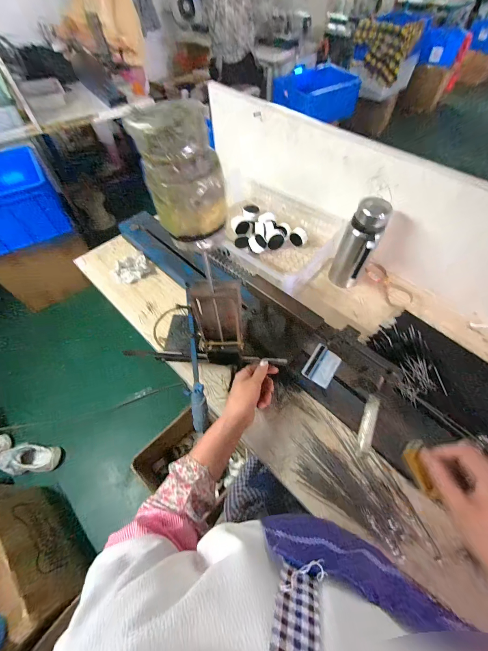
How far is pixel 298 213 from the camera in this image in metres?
0.76

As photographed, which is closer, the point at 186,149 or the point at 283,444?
the point at 186,149

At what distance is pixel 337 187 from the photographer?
0.65m

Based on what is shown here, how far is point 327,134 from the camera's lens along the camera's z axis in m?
0.60

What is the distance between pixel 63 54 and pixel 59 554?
8.115 feet

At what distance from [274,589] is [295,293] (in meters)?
0.59

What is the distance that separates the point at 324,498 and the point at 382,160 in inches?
26.62

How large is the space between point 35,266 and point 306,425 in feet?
5.10

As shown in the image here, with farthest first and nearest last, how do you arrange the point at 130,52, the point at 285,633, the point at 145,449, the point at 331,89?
1. the point at 331,89
2. the point at 130,52
3. the point at 145,449
4. the point at 285,633

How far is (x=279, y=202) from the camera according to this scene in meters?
0.79

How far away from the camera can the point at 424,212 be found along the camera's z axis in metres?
0.58

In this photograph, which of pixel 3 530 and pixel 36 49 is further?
pixel 36 49

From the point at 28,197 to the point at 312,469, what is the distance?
5.168ft

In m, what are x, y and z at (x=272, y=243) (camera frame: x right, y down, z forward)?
(0.084, -0.239, 0.748)

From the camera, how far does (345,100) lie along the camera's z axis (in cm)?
189.8

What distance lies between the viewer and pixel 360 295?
672mm

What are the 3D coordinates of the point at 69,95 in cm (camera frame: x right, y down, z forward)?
(-85.7, -112.5, 125.5)

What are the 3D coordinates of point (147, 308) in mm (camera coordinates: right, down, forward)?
(-246, -44, 656)

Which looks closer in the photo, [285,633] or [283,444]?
[285,633]

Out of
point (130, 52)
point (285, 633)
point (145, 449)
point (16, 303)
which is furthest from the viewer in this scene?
point (130, 52)

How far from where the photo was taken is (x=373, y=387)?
388 millimetres

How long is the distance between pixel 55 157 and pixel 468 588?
196.5cm

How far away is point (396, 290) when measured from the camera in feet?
2.20
